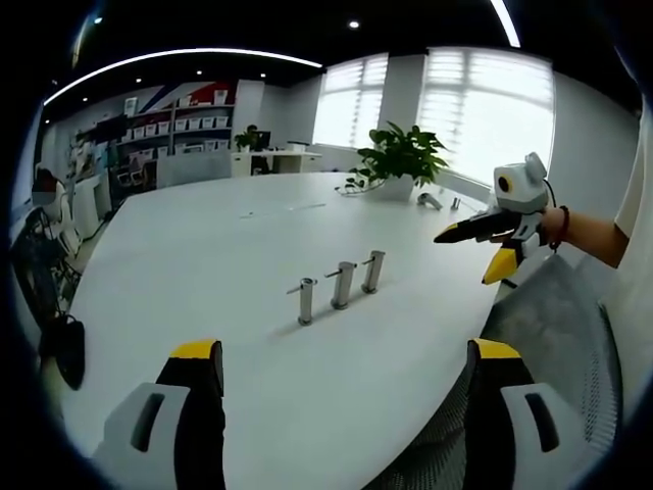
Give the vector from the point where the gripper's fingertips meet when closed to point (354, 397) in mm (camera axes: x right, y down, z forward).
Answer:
(9, 86, 58)

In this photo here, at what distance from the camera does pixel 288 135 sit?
182.86 inches

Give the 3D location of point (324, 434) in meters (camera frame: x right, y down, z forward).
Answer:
(-0.015, 0.161, 0.135)

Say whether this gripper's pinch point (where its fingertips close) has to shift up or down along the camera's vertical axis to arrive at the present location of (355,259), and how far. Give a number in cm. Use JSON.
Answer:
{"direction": "up", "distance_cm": 3.8}

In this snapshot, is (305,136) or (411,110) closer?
(411,110)

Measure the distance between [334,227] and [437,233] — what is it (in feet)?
1.092

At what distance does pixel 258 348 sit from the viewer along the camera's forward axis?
0.208m

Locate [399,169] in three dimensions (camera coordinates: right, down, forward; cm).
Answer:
(24.3, -33.3, 84.4)

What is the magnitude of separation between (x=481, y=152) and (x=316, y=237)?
237.0 centimetres

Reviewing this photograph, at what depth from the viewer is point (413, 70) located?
81.40 inches

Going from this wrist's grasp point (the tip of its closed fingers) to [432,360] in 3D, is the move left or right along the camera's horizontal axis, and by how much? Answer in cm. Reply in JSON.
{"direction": "right", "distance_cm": 10.6}

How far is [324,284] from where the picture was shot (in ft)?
1.095

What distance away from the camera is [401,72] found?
2.215 metres

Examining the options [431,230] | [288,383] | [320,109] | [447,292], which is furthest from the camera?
[320,109]

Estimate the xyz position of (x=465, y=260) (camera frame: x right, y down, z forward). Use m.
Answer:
(0.316, 0.030, 0.485)

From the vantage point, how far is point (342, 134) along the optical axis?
3.426 meters

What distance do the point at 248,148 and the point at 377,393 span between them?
11.846 ft

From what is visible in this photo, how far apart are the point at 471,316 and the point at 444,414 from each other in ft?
0.580

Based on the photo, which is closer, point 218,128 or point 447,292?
point 447,292

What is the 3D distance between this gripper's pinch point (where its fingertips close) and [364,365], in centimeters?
12.0

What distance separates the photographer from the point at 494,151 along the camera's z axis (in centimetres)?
174.2

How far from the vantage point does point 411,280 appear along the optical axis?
376 mm

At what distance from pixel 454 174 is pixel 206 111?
5.124 meters

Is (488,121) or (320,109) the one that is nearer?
(488,121)

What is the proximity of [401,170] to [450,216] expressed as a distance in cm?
29.6

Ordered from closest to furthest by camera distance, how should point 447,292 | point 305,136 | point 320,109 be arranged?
1. point 447,292
2. point 320,109
3. point 305,136

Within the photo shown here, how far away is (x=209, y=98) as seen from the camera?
11.175 feet
